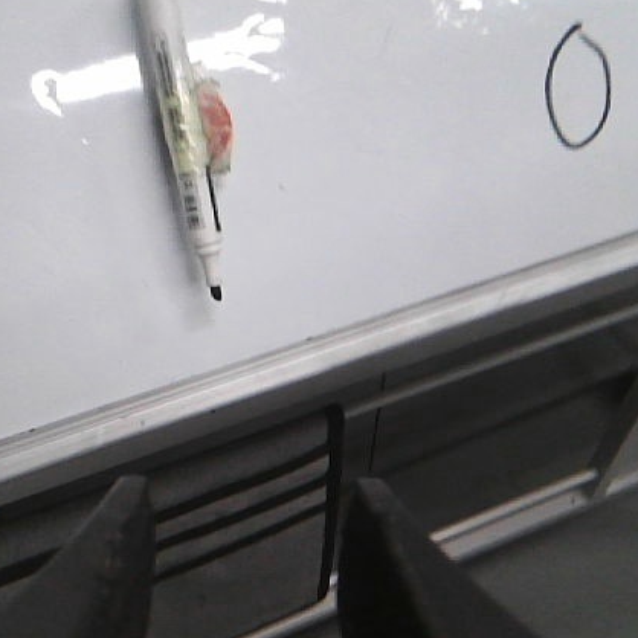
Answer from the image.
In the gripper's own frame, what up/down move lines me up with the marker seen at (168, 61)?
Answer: The up/down offset of the marker seen at (168, 61) from the tool axis, in the end effector's frame, is 0.062 m up.
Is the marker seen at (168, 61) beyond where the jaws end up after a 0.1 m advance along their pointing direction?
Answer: yes
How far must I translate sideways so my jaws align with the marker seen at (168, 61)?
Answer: The arm's lateral step to align the jaws with the marker seen at (168, 61) is 0.030 m left.
